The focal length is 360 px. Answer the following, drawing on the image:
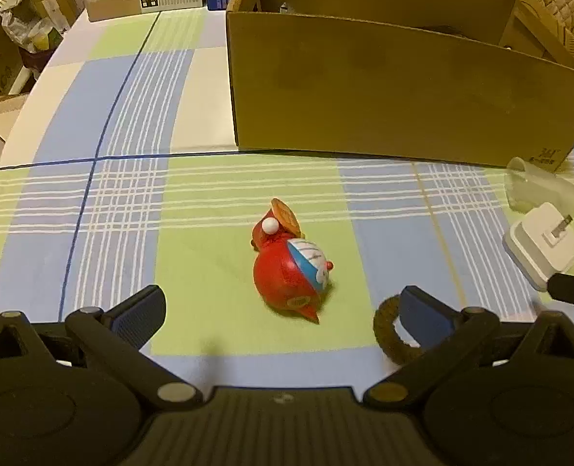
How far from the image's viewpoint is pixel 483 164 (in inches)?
12.11

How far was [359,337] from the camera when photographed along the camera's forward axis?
0.223 meters

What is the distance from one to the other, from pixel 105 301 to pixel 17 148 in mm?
212

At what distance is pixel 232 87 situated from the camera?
0.242 m

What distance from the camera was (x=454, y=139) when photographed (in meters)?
0.276

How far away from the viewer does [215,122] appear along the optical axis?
31.7 cm

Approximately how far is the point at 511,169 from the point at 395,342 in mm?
209

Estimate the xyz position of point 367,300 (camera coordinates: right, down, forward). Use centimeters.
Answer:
(5.4, 4.6, 23.7)

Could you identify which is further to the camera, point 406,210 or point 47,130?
point 47,130

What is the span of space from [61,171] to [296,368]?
26.0 centimetres

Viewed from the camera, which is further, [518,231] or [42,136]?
[42,136]

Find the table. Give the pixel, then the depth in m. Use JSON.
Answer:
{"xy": [215, 330], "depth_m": 0.222}

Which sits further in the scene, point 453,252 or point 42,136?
point 42,136

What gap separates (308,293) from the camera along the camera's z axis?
0.203 meters

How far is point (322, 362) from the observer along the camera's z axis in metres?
0.214

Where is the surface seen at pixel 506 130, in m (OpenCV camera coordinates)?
(0.189, -0.084, 0.260)

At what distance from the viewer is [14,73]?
32.47 inches

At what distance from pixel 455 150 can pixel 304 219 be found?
14.9cm
